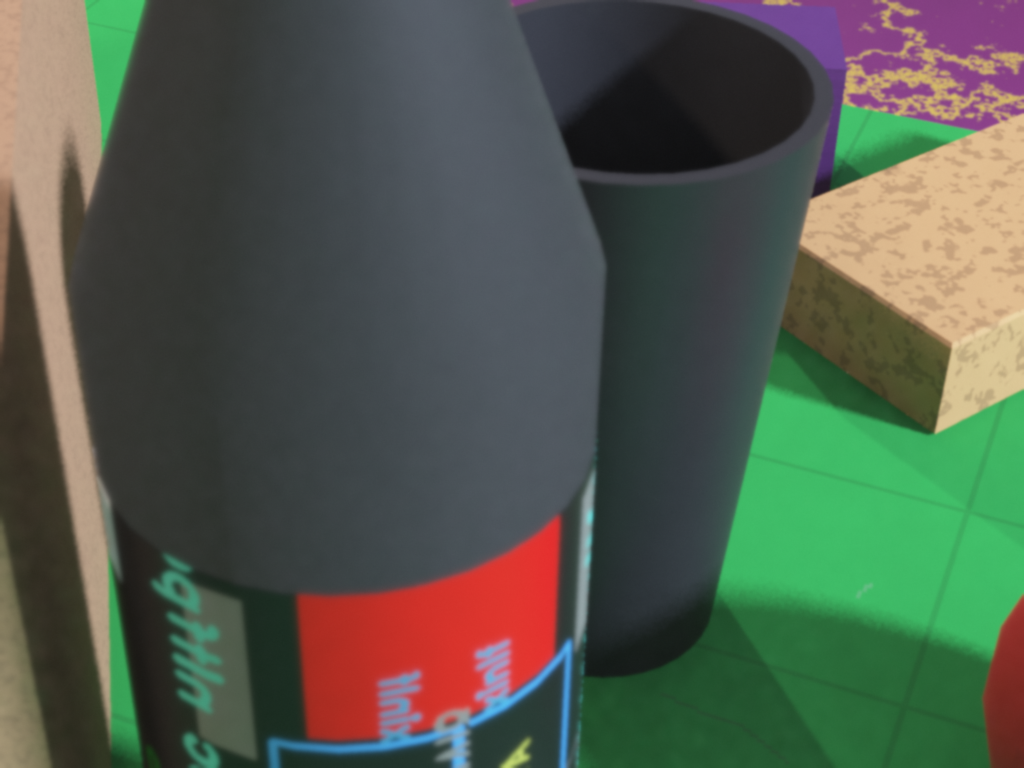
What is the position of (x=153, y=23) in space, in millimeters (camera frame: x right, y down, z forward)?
(-35, -36, 180)

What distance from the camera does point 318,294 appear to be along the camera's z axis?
178mm

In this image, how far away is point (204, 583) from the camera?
0.199 metres

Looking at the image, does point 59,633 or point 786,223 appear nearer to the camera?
point 59,633

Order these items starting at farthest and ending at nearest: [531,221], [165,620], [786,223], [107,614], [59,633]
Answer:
[107,614]
[786,223]
[59,633]
[165,620]
[531,221]

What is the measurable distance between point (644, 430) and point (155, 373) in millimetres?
130

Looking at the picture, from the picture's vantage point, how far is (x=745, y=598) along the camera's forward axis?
362 mm

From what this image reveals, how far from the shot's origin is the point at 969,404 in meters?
0.406

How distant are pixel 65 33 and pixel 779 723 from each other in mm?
211

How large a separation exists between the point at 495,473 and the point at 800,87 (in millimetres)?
132

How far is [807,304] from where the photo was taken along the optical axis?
1.392ft

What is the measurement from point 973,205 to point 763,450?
0.087m

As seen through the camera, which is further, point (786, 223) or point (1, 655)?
point (786, 223)

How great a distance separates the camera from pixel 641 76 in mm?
324

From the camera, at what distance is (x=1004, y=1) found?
2.230 m

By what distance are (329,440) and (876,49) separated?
6.649 feet

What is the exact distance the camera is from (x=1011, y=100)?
2.027 m

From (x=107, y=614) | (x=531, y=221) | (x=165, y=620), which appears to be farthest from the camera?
(x=107, y=614)

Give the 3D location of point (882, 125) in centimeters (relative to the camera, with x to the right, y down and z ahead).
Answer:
(10.5, -7.3, 51.6)

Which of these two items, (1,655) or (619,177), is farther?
(619,177)

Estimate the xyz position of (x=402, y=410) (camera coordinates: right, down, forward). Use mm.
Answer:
(-11, 3, 183)

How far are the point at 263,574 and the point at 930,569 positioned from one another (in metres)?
0.208

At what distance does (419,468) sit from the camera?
18.7cm
